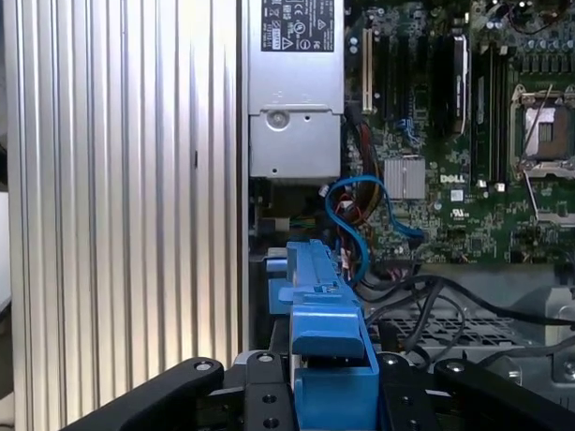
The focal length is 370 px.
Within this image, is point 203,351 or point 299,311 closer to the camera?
point 299,311

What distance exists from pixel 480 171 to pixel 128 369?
17.68 inches

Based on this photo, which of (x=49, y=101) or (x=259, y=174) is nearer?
(x=259, y=174)

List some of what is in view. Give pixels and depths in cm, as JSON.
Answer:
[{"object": "disk", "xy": [328, 301], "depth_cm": 12.7}]

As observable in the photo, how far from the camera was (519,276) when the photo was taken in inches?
16.47

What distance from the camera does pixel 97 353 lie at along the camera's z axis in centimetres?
42.6

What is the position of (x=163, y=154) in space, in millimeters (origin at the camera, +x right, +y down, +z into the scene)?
(-142, -70, 423)

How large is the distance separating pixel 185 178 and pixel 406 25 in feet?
0.96

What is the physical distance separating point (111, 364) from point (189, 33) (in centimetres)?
39.4

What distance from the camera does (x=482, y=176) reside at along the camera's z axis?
0.38 meters

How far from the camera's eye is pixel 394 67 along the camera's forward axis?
39.8 cm

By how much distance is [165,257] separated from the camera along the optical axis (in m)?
0.42

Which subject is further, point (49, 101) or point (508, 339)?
point (49, 101)

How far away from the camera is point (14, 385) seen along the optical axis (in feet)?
1.40

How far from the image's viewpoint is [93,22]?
0.42m

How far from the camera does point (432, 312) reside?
1.366ft

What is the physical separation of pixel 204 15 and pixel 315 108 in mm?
258

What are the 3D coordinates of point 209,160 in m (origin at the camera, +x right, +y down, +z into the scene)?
(-0.089, -0.063, 0.425)
